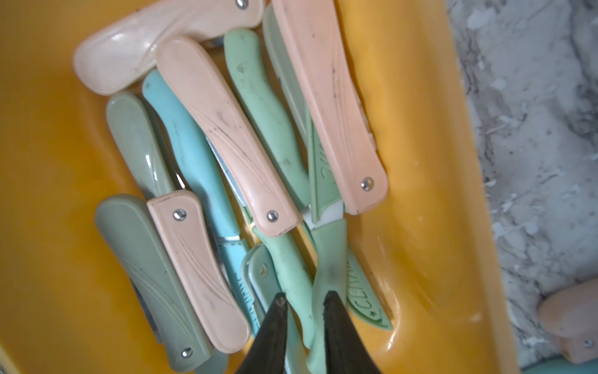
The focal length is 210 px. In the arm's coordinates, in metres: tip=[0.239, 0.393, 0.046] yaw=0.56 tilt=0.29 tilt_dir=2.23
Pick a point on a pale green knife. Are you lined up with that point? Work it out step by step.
Pale green knife: at (293, 268)
Where the gripper would land: (302, 282)
Offset right in the picture ≈ -0.005 m
Offset up in the picture ≈ 0.007 m
Picture right, in the arm's axes = (cos(yaw), sin(yaw)) = (cos(0.56), sin(0.56)) = (0.847, 0.531)
Picture up, in the arm's axes = (-sin(yaw), cos(yaw)) = (-0.531, 0.847)
Move = offset right × picture right + offset up × picture up = -0.005 × (0.847, 0.531) + 0.007 × (-0.531, 0.847) = (-0.008, 0.003) m
Goal = tip + move = (0.239, 0.393) + (-0.008, 0.003) = (0.231, 0.396) m
Length of the move = √((-0.008)² + 0.003²) = 0.009 m
Lined up (within 0.02 m)? 0.009 < 0.02, so yes
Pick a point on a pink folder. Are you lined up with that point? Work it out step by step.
Pink folder: at (227, 135)
Where the gripper would land: (302, 282)
Offset right in the picture ≈ -0.036 m
Offset up in the picture ≈ 0.071 m
Picture right, in the arm's axes = (cos(yaw), sin(yaw)) = (cos(0.56), sin(0.56)) = (0.847, 0.531)
Picture up, in the arm's axes = (-sin(yaw), cos(yaw)) = (-0.531, 0.847)
Move = offset right × picture right + offset up × picture up = -0.036 × (0.847, 0.531) + 0.071 × (-0.531, 0.847) = (-0.068, 0.041) m
Goal = tip + move = (0.239, 0.393) + (-0.068, 0.041) = (0.171, 0.434) m
Length of the move = √((-0.068)² + 0.041²) = 0.079 m
Lined up (within 0.02 m)? 0.079 ≥ 0.02, so no
